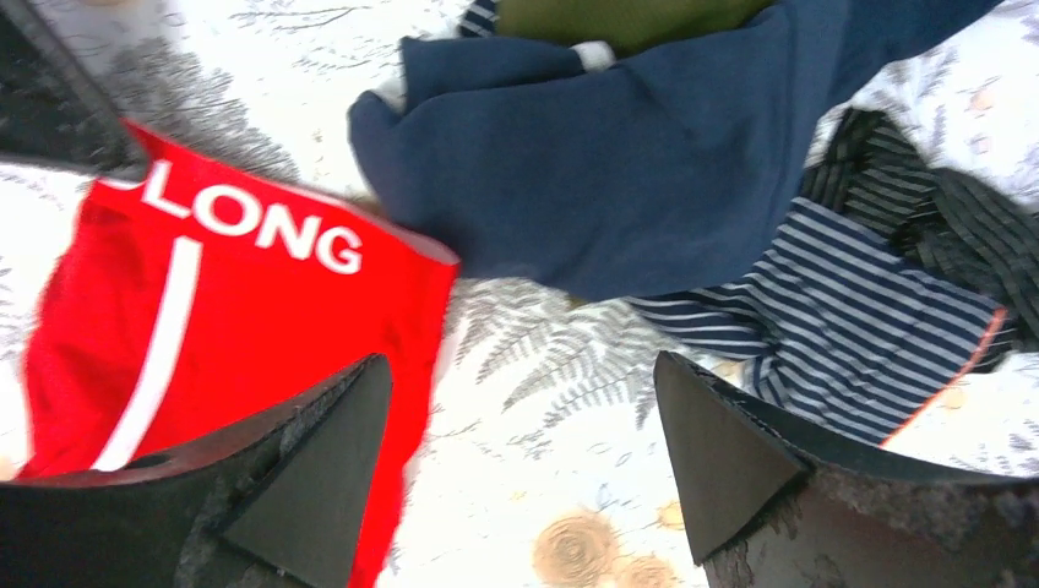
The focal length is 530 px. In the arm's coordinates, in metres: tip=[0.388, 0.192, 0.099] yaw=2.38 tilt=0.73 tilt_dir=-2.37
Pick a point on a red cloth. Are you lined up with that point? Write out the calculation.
Red cloth: pixel (235, 284)
Going straight down, the gripper lands at: (517, 308)
Offset right in the picture: about -0.120 m
Offset up in the picture: about 0.014 m
Picture right, in the arm's axes = (cos(yaw), sin(yaw)) = (cos(2.38), sin(2.38)) = (-0.724, 0.690)
Picture up, in the arm's axes = (-sin(yaw), cos(yaw)) = (-0.690, -0.724)
Move = offset right * picture right + offset up * picture up = -0.120 * (-0.724, 0.690) + 0.014 * (-0.690, -0.724) = (0.077, -0.093) m
Target = tip + move = (0.388, 0.192) + (0.077, -0.093) = (0.465, 0.099) m
Length of the move = sqrt(0.077^2 + (-0.093)^2) = 0.121 m
Lined up (within 0.02 m)? 0.121 >= 0.02, so no
